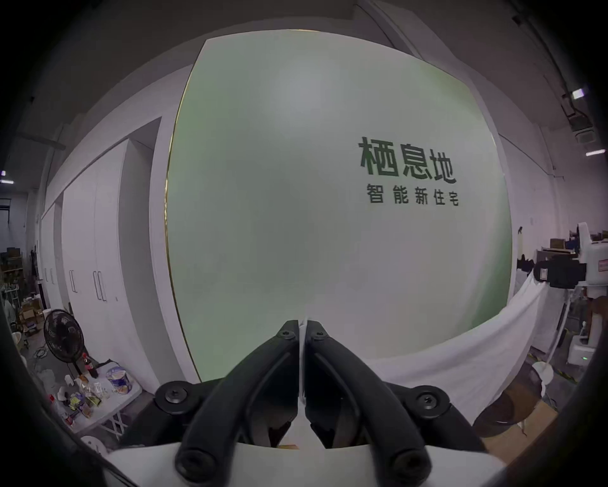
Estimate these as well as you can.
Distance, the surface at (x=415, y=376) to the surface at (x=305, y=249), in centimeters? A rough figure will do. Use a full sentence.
The vector from the surface at (x=415, y=376) to the surface at (x=305, y=249) has a length of 49 centimetres.

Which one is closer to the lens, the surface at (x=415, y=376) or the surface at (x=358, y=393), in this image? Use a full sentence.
Looking at the surface at (x=415, y=376) and the surface at (x=358, y=393), what sits nearer the lens is the surface at (x=358, y=393).

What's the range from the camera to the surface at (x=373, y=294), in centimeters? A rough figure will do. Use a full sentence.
From where the picture was taken, the surface at (x=373, y=294) is about 35 centimetres away.

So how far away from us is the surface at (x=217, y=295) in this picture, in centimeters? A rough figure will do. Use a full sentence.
The distance between the lens and the surface at (x=217, y=295) is 32 centimetres.

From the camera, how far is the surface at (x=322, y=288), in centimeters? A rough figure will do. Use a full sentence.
Looking through the camera, the surface at (x=322, y=288) is about 34 centimetres away.

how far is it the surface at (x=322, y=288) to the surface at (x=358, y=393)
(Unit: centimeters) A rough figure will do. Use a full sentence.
Taking depth into account, the surface at (x=322, y=288) and the surface at (x=358, y=393) are 29 centimetres apart.

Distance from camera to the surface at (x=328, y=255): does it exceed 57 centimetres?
No

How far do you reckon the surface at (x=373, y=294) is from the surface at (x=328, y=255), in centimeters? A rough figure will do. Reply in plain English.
Straight-line distance, the surface at (x=373, y=294) to the surface at (x=328, y=255): 13 centimetres.

